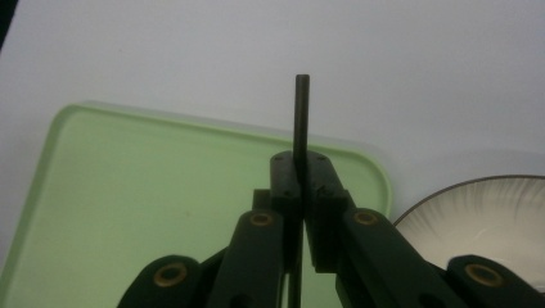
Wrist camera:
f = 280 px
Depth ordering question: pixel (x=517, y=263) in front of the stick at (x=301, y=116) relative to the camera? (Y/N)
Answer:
N
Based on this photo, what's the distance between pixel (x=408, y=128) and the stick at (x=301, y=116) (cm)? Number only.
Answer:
13.4
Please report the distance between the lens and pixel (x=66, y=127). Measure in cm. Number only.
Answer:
35.0
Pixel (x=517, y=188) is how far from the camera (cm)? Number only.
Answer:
15.6
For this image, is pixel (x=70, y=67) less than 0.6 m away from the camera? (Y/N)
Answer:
Y
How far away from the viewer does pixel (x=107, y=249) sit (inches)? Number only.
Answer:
11.5
